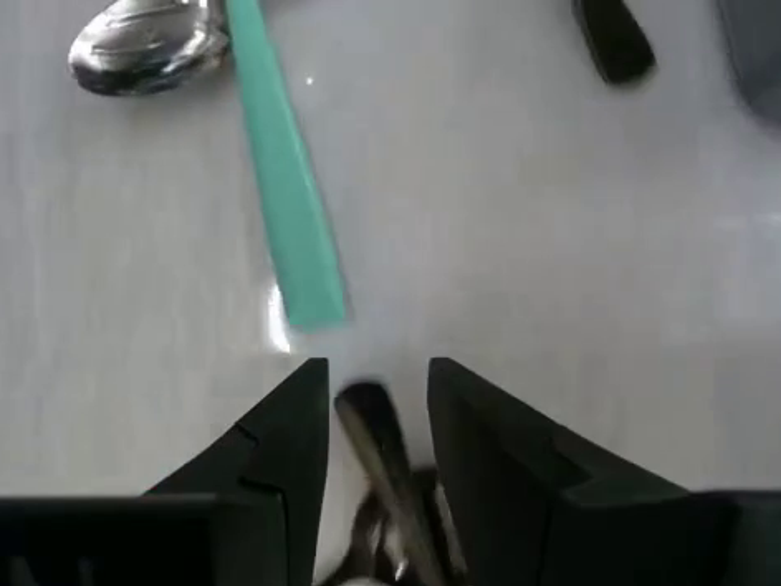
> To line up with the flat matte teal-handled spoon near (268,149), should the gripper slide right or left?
left
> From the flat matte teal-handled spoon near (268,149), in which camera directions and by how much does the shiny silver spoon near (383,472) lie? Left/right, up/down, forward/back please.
right by 3.6 centimeters, then down by 10.0 centimeters, then back by 1.3 centimeters
